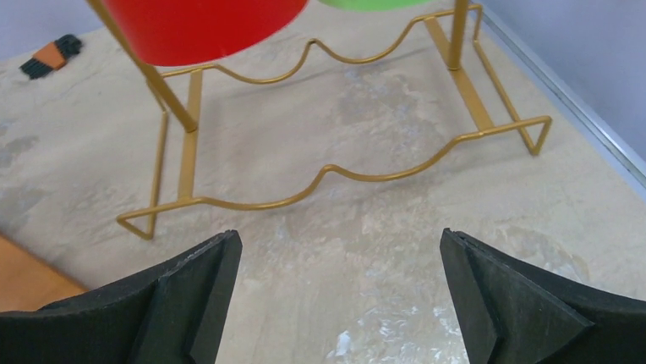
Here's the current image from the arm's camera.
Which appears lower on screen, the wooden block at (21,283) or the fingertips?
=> In the image, the wooden block at (21,283) appears lower than the fingertips.
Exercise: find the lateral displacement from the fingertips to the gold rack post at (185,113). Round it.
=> My estimate is 0.13 metres to the left.
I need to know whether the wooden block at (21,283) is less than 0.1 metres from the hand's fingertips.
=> Nope.
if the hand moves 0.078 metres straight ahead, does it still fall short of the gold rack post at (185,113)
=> Yep.
